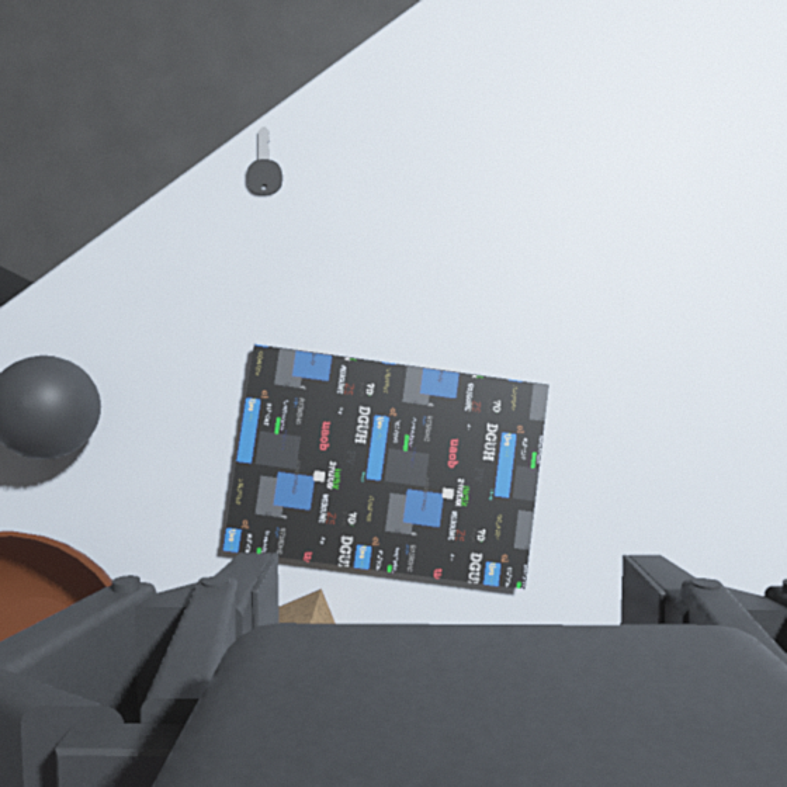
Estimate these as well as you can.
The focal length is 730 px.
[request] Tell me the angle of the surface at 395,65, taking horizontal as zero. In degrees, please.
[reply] 0
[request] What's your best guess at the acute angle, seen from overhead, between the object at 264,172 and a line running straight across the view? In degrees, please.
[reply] 89
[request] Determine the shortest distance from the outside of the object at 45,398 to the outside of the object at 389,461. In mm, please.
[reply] 90
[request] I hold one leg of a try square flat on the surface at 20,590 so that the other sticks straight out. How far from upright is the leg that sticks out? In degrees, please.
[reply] 9
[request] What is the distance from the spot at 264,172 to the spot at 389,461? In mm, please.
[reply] 221
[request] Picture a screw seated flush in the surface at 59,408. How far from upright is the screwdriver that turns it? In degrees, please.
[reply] 38
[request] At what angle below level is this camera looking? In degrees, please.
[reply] 85
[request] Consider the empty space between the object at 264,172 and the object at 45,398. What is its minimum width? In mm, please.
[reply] 167
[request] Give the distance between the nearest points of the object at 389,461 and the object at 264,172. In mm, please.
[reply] 107
